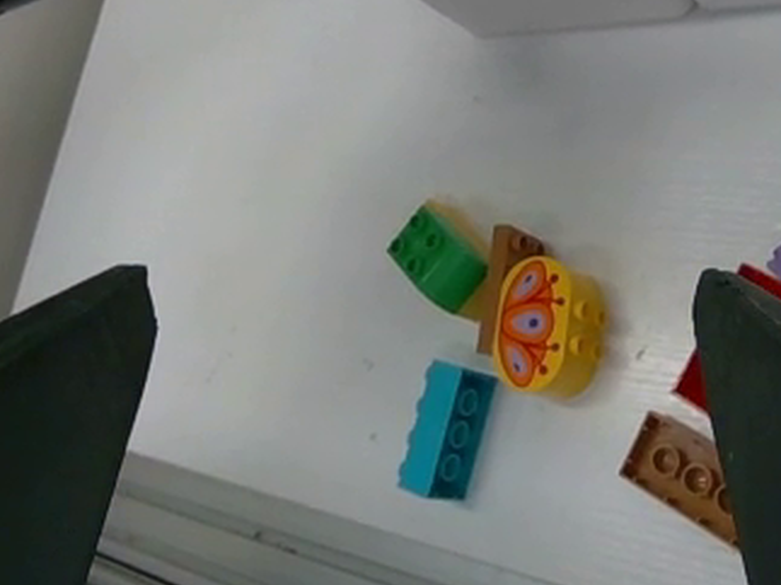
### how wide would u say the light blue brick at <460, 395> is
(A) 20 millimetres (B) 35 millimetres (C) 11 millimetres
B

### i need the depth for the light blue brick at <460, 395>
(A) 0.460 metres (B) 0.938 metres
A

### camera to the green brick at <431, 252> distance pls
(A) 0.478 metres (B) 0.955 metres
A

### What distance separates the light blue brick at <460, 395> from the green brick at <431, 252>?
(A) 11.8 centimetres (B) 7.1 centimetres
B

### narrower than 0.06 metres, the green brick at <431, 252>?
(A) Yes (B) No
A

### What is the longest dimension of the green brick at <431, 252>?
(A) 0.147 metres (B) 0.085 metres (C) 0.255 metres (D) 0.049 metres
D

